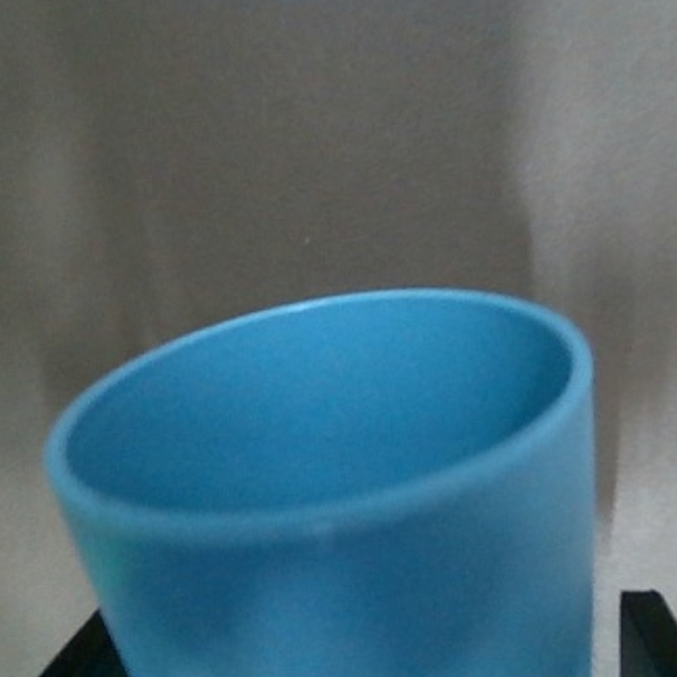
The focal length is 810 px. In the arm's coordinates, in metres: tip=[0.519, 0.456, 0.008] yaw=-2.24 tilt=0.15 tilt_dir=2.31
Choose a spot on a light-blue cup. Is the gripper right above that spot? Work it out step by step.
Light-blue cup: pixel (271, 588)
Going straight down, the gripper lands at: (391, 580)
Error right in the image: about -0.008 m
Error up in the image: about 0.044 m
Image right, in the arm's axes = (cos(yaw), sin(yaw)) = (cos(-2.24), sin(-2.24)) = (-0.620, -0.784)
Image up, in the arm's axes = (-sin(yaw), cos(yaw)) = (0.784, -0.620)
Move = error right * image right + error up * image up = -0.008 * (-0.620, -0.784) + 0.044 * (0.784, -0.620) = (0.039, -0.021) m
Target = tip + move = (0.519, 0.456) + (0.039, -0.021) = (0.558, 0.435) m
Distance to move = sqrt(0.039^2 + (-0.021)^2) = 0.044 m
Lined up (within 0.02 m)? 0.044 >= 0.02, so no
